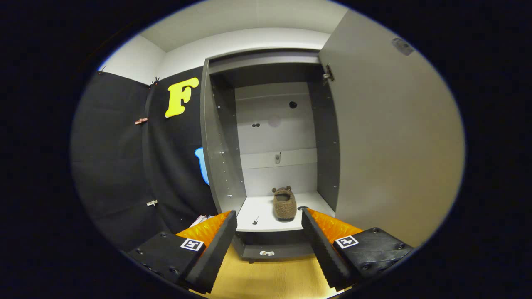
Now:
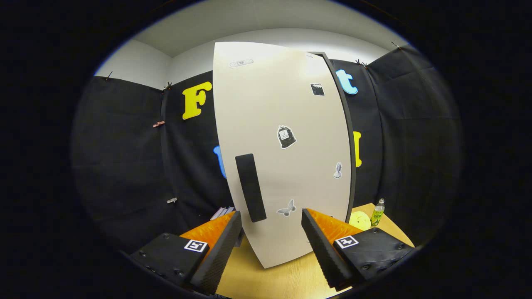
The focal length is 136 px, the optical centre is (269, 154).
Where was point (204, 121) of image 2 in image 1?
[186, 120]
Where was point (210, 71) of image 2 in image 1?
[199, 67]
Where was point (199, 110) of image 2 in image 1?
[183, 108]
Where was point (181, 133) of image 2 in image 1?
[163, 132]
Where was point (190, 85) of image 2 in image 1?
[177, 81]
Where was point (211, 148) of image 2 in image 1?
[192, 150]
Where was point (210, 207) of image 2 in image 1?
[191, 211]
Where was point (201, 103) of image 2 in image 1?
[185, 100]
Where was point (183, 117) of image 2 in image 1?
[166, 115]
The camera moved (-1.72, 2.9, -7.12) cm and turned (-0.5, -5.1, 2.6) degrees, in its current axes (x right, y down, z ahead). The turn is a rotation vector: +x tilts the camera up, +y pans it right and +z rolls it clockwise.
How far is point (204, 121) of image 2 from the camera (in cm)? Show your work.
In image 1: (186, 120)
Lens distortion: too large to triangulate
Depth by eye ≈ 79.7 cm
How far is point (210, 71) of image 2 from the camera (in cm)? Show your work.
In image 1: (199, 67)
Lens distortion: too large to triangulate
Depth by eye ≈ 73.5 cm
